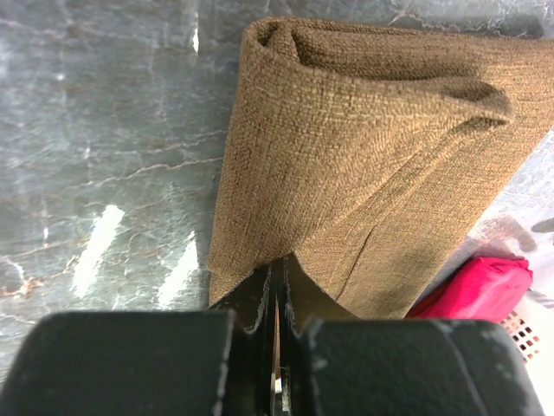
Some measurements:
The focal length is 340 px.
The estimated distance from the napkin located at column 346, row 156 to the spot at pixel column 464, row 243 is 226 millimetres.
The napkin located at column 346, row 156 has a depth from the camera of 97 millimetres.
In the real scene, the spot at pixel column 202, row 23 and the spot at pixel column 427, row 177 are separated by 112 millimetres, point to point.
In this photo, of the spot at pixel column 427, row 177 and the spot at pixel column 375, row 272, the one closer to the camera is the spot at pixel column 427, row 177.
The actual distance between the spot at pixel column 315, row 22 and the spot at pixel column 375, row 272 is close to 154 millimetres.
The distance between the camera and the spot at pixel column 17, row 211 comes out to 90 millimetres.
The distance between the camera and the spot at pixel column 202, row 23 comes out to 77 millimetres.
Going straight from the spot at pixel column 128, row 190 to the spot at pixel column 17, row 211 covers 28 millimetres.
